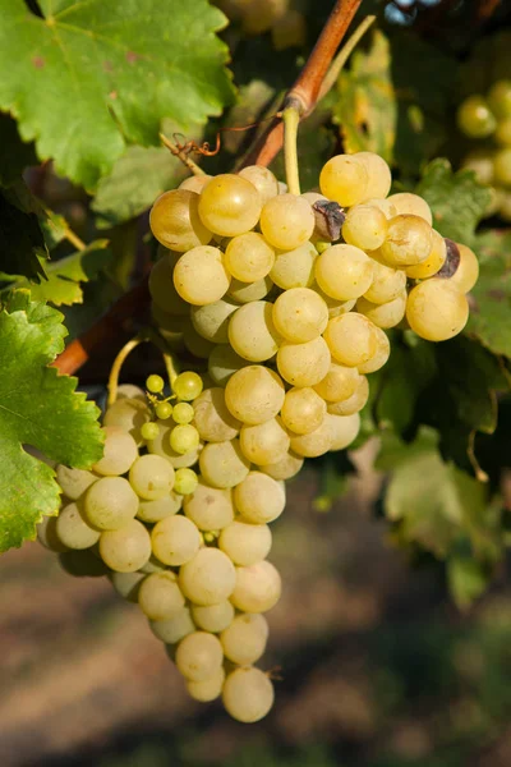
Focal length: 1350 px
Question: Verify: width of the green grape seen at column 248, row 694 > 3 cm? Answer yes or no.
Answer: No

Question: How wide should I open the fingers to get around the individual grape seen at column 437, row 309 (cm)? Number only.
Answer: 1.5

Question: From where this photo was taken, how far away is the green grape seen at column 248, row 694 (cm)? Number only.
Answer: 35.0

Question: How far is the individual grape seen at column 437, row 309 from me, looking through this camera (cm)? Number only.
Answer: 32.5

